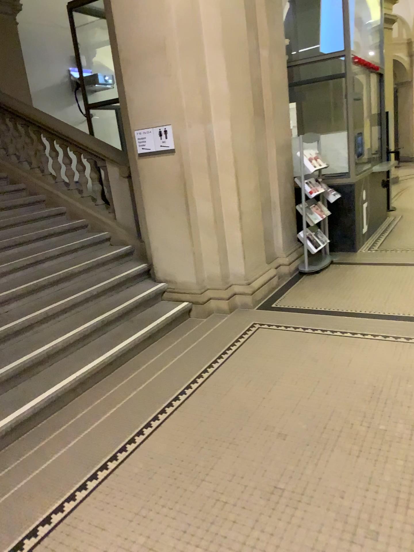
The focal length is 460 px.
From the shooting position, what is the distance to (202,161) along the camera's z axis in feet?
14.3

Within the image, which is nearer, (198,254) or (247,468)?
(247,468)

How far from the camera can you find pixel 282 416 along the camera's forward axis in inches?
106

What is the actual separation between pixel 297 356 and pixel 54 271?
243 centimetres

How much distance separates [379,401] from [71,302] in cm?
266

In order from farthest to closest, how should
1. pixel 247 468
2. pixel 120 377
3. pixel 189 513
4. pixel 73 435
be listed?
pixel 120 377 > pixel 73 435 > pixel 247 468 > pixel 189 513

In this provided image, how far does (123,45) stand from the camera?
408 centimetres

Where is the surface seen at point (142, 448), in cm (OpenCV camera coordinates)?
(-36, 100, 256)

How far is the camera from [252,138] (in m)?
4.82

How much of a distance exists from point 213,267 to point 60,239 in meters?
1.74

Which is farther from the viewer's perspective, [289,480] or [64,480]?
[64,480]

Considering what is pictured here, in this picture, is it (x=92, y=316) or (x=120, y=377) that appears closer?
(x=120, y=377)

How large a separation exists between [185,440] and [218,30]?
135 inches

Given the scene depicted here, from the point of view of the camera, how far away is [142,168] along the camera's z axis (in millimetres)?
4359

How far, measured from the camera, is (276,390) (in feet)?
9.82

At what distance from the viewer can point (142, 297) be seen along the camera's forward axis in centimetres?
443

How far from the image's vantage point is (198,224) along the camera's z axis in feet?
14.5

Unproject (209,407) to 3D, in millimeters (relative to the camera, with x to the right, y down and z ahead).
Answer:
(20, 869, 2887)

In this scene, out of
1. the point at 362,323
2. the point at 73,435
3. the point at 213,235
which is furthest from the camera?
the point at 213,235

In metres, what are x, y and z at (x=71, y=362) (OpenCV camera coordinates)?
(-1.00, 0.69, 3.41)

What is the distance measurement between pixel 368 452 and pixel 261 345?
4.82ft

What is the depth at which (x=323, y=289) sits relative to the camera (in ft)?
15.6

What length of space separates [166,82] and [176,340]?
2.29 metres
